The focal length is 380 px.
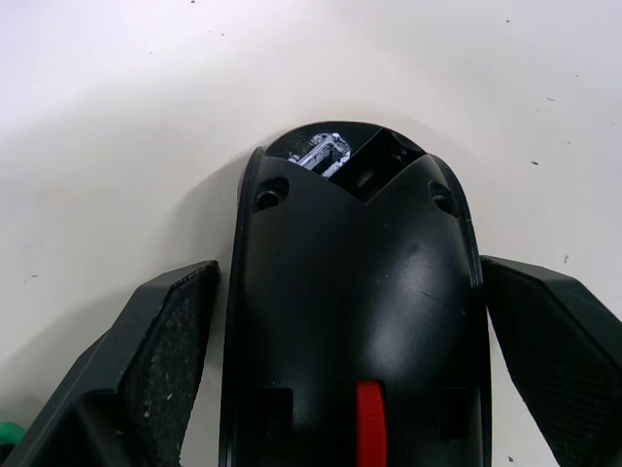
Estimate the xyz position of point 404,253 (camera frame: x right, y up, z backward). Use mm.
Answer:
(21, -5, -87)

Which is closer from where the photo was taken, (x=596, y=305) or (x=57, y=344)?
(x=596, y=305)

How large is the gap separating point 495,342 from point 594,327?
1.85 inches

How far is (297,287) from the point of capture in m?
0.083

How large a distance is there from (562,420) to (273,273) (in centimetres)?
6.2

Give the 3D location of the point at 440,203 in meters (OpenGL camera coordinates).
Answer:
(0.034, 0.008, -0.100)

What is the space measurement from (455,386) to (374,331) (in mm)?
21

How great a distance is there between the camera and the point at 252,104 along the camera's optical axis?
133mm

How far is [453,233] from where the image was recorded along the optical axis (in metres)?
0.093

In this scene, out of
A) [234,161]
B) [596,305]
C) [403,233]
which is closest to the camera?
[596,305]

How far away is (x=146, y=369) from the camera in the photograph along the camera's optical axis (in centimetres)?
5.9

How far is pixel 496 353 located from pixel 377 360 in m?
0.048

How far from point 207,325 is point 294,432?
0.035m

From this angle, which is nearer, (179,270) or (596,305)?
(596,305)

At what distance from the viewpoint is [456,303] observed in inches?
3.36

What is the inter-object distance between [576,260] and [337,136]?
82mm

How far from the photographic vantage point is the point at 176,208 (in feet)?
0.374

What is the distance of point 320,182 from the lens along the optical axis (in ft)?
0.310

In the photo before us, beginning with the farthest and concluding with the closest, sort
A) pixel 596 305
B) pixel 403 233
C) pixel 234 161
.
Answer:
pixel 234 161 → pixel 403 233 → pixel 596 305

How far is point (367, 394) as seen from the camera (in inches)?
2.79

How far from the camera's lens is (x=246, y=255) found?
8.7 centimetres

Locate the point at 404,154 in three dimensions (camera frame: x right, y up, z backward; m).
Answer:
(0.027, 0.022, -0.110)

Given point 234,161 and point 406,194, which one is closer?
point 406,194
